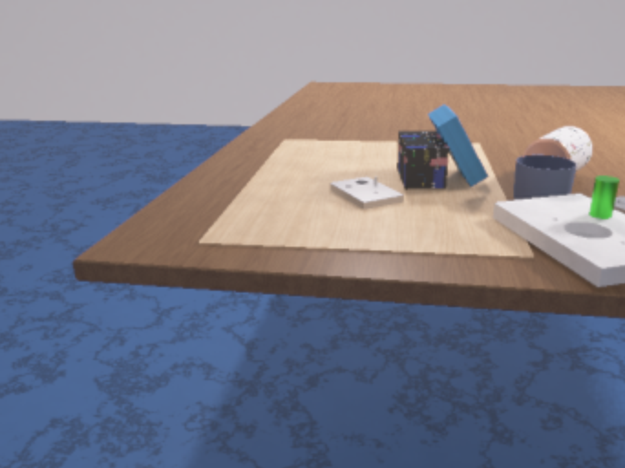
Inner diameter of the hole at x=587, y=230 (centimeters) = 5 centimeters
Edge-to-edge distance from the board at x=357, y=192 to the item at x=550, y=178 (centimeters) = 16 centimeters
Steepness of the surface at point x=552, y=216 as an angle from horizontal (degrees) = 0°
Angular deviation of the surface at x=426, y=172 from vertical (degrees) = 0°
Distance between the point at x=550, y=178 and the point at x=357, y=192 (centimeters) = 26 centimeters
